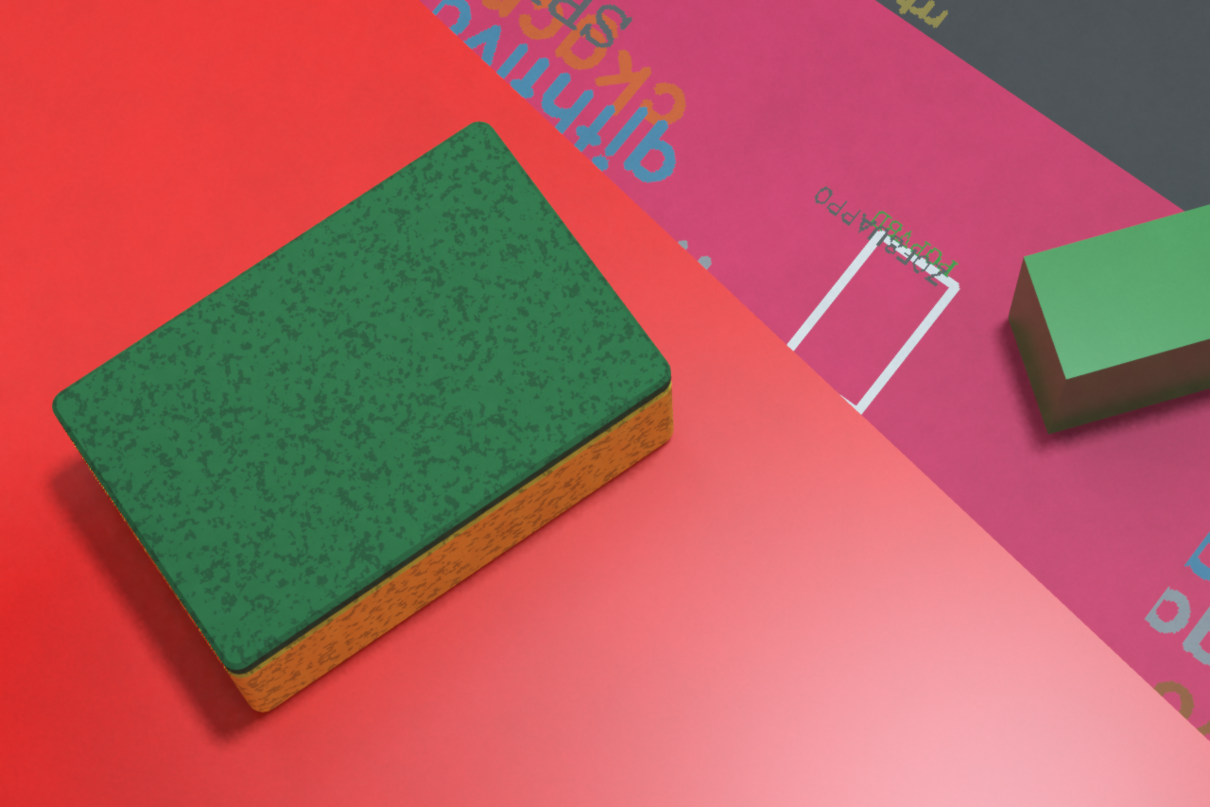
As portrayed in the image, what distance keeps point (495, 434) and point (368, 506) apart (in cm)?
2.8

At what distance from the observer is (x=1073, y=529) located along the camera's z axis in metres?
0.664

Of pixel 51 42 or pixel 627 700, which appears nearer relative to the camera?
pixel 627 700

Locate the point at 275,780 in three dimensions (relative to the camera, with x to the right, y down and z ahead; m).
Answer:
(-0.066, 0.076, 0.654)

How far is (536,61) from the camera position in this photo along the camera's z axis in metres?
0.700

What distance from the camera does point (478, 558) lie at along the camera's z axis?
2.154 feet

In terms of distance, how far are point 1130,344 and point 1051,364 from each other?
17 millimetres

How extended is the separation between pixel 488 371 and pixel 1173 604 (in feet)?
0.485

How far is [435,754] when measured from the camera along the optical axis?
65.4cm

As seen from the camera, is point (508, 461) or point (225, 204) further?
point (225, 204)

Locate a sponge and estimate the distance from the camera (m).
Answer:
(371, 414), 0.634 m

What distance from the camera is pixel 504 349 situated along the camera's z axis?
637mm

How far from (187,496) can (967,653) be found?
16.0 centimetres

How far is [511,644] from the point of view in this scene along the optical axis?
2.167 ft

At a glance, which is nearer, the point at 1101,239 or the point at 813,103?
the point at 1101,239

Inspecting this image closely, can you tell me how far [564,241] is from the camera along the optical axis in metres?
0.643

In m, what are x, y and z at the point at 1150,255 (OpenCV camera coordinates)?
(0.108, -0.029, 0.643)

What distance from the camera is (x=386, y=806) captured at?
651 millimetres
